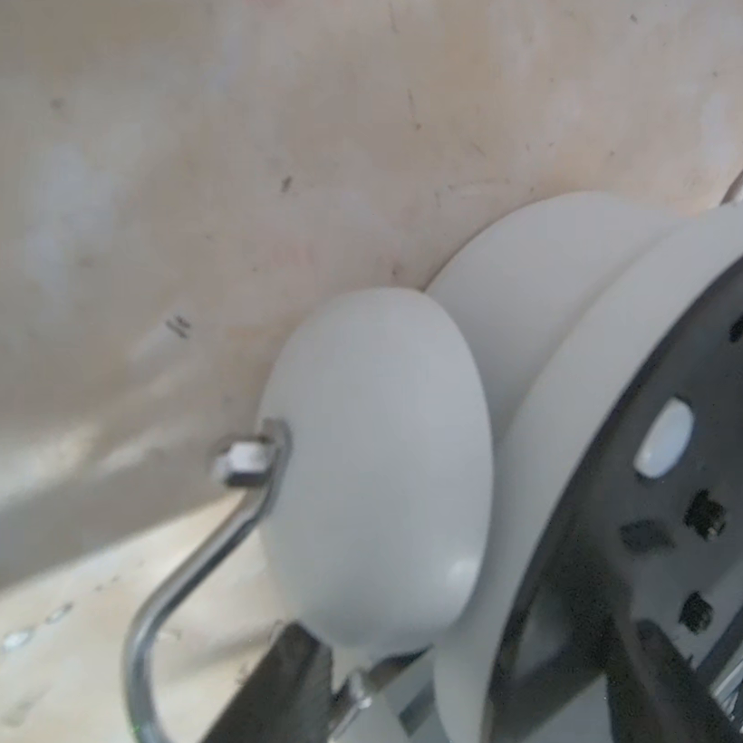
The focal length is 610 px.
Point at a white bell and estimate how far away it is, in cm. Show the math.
Location: (371, 459)
Edges: (279, 471), (492, 475)
Apparent size = √((492 - 279)² + (475 - 471)²) = 213 px
True size ≈ 3.0 cm
Depth = focal length · true size / apparent size = 610 · 3.0 / 213 = 8.6 cm
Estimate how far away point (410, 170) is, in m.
0.105
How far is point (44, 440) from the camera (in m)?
0.084
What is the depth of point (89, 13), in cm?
7.0
